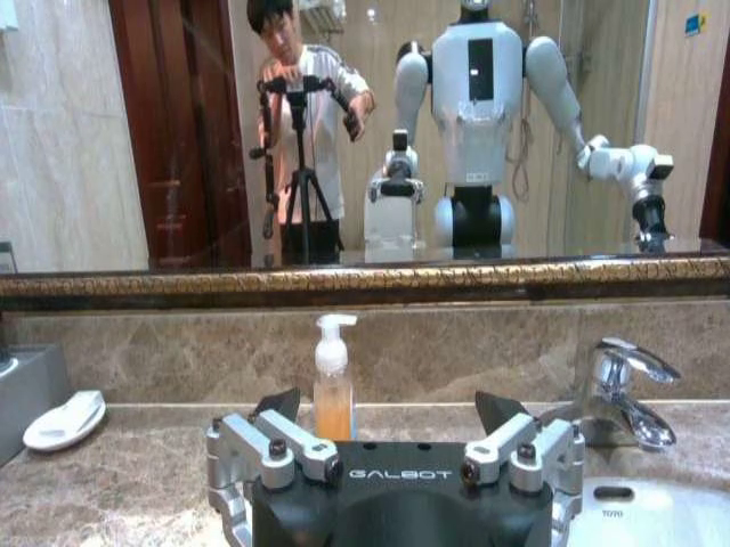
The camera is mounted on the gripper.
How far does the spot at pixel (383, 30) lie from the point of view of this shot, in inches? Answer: The depth is 110.4 in.
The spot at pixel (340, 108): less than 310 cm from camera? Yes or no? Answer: Yes
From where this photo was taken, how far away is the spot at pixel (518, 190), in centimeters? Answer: Depth: 275.0 cm.
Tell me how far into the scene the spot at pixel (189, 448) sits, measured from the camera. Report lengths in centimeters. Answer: Somewhere near 54.0 cm.
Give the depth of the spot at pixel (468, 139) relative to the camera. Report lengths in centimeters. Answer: 114.4 cm.
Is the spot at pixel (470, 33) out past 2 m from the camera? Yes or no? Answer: No
